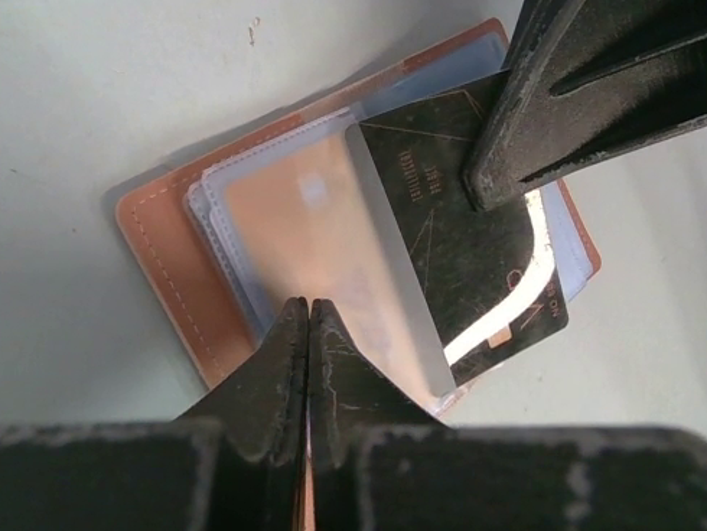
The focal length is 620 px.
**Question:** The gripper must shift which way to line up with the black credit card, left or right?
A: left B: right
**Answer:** B

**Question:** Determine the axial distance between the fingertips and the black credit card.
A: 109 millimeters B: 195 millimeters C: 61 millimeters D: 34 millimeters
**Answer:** D

